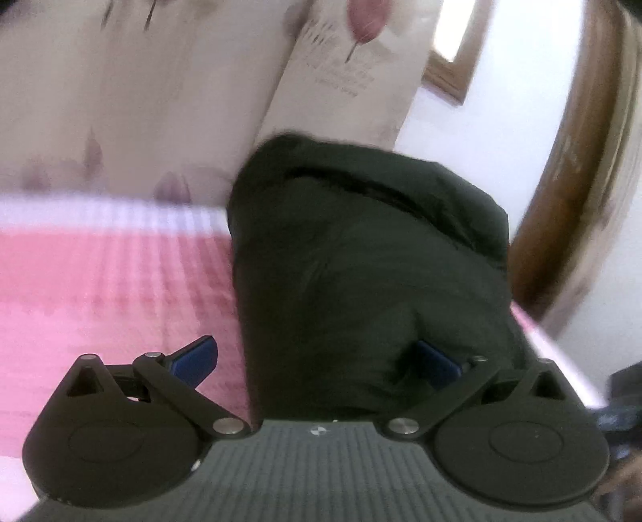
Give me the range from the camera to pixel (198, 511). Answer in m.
It's roughly 0.034 metres from the lens.

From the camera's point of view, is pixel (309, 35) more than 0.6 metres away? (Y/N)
N

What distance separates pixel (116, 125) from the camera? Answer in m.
Maybe 0.299 metres.

